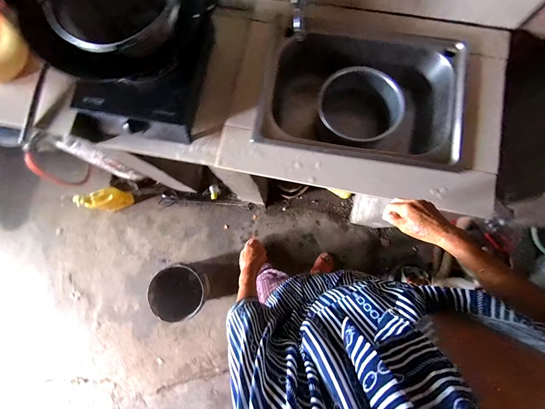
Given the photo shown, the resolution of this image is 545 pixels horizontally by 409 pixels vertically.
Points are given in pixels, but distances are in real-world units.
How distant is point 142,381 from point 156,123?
1.279 metres

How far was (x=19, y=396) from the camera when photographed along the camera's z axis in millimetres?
1145

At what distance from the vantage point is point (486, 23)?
64.4 centimetres

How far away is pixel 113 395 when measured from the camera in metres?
1.154

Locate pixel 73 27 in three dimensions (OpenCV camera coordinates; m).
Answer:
(-0.405, -0.361, 0.479)

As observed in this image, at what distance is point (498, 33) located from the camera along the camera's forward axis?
608mm

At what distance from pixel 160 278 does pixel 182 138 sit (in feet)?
2.390

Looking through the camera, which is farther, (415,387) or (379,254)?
(379,254)

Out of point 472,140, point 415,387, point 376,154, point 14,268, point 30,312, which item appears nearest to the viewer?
point 415,387

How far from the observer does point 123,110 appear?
622 mm

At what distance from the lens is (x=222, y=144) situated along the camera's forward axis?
604 mm

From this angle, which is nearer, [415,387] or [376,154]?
[415,387]

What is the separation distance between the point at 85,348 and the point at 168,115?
1.329 metres

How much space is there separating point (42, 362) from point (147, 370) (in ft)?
1.677

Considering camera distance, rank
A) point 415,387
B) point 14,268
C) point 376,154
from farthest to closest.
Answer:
point 14,268 > point 376,154 > point 415,387

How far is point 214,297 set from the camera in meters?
1.181

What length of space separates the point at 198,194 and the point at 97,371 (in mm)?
1013

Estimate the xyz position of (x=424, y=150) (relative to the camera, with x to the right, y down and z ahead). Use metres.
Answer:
(0.473, -0.167, 0.730)

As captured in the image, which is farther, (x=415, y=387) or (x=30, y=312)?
(x=30, y=312)

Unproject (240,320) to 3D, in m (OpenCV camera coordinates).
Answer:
(-0.050, 0.179, 0.361)

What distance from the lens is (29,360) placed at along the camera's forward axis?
1.164 m

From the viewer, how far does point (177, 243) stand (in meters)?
1.254

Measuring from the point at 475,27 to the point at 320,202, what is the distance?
87.7 cm
